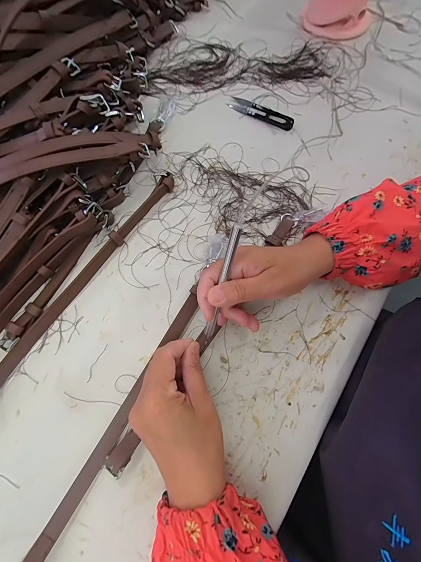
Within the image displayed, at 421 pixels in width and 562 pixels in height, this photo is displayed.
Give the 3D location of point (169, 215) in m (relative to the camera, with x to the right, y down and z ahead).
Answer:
(-0.054, -0.086, 0.346)

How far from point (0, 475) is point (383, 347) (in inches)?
15.64

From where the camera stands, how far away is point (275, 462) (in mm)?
265

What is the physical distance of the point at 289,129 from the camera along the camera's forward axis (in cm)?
38.4

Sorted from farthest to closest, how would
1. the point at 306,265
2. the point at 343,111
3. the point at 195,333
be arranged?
the point at 343,111
the point at 195,333
the point at 306,265

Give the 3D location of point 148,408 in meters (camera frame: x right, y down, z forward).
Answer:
(-0.050, 0.103, 0.211)

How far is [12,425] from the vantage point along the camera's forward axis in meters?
0.274

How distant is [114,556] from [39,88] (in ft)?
1.644

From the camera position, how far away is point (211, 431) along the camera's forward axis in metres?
0.217

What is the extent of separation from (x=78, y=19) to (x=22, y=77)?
0.342 feet

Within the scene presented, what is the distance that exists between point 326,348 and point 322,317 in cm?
3.6

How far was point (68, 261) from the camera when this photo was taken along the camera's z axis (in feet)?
1.057

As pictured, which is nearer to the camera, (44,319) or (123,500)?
(123,500)

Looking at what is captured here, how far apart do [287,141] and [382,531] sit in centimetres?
42.7

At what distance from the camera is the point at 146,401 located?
21.2 cm

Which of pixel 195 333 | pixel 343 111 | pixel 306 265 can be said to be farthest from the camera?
pixel 343 111

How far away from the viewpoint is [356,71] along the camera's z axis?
0.394 meters

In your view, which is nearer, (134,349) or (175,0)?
(134,349)

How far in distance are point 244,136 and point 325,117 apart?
126 millimetres

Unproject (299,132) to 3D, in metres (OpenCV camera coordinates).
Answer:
(0.130, -0.218, 0.384)

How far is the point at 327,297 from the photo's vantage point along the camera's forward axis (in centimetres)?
31.9

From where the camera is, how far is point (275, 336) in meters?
0.302

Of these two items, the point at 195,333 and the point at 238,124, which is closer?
the point at 195,333
